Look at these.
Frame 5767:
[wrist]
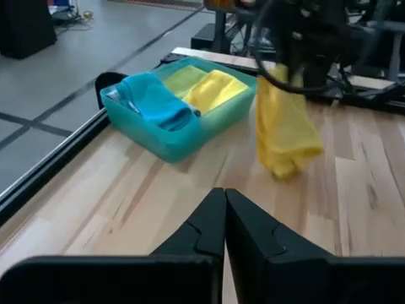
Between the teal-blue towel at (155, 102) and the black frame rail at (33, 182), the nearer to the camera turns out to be the black frame rail.
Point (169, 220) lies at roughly 358 mm from the camera.
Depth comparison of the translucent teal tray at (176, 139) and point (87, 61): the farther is point (87, 61).
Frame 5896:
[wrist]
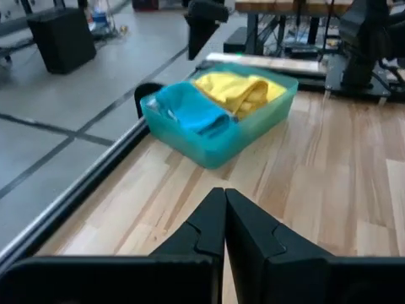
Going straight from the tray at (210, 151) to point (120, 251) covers 183 mm.
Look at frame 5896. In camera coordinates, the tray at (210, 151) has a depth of 408 mm.
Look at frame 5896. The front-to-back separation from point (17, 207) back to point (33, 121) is 798 mm.
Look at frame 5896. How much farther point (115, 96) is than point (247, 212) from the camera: 2618 mm.
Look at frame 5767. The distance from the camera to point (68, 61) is 2996 mm.
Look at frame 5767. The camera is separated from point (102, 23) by 4084 mm.
